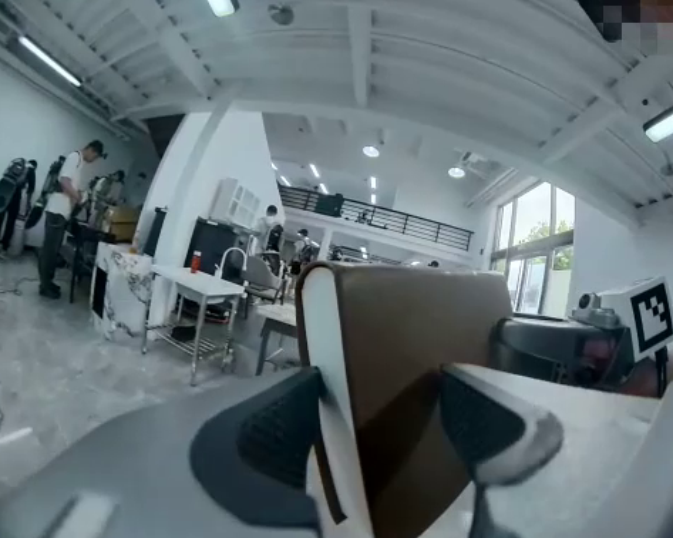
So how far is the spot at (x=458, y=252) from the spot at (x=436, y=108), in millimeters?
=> Roughly 6325 mm.
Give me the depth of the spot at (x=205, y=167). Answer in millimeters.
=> It's about 1966 mm away.
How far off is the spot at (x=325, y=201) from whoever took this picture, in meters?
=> It's roughly 7.779 m from the lens.
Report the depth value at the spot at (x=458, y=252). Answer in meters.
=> Roughly 6.782 m.
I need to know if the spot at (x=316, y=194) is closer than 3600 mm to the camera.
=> nope
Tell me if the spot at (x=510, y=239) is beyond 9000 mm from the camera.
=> nope
